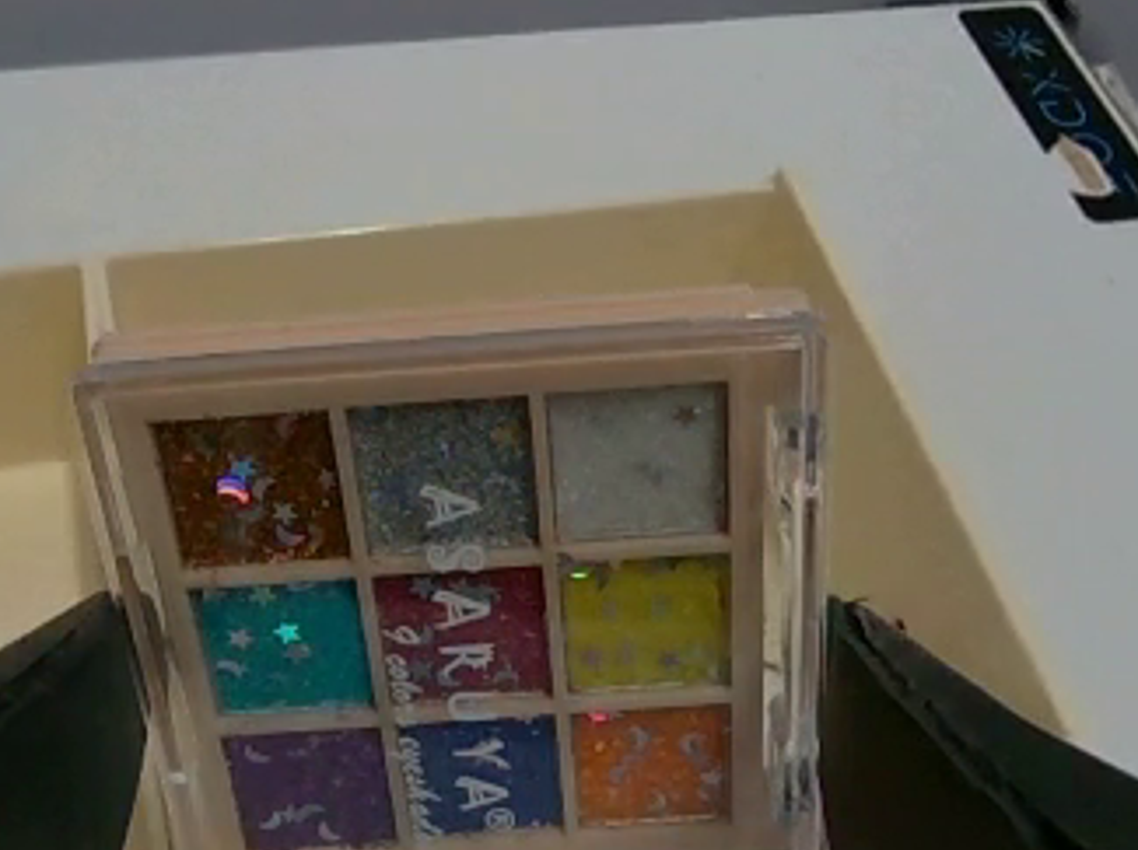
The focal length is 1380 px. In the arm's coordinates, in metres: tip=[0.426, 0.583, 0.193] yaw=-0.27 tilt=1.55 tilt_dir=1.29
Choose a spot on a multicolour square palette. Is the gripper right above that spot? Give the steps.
Multicolour square palette: at (474, 582)
Going straight down, the gripper lands at: (482, 635)
Gap right in the picture ≈ -0.003 m
Gap up in the picture ≈ -0.006 m (measured parallel to the ground, though from here the point appears above the landing spot)
Picture right, in the arm's axes = (cos(yaw), sin(yaw)) = (cos(-0.27), sin(-0.27)) = (0.964, -0.267)
Picture up, in the arm's axes = (-sin(yaw), cos(yaw)) = (0.267, 0.964)
Move = gap right * picture right + gap up * picture up = -0.003 * (0.964, -0.267) + (-0.006) * (0.267, 0.964) = (-0.004, -0.005) m
New position = tip + move = (0.426, 0.583) + (-0.004, -0.005) = (0.422, 0.578) m
Length of the move = sqrt((-0.004)^2 + (-0.005)^2) = 0.006 m
Lined up (within 0.02 m)? 0.006 < 0.02, so yes
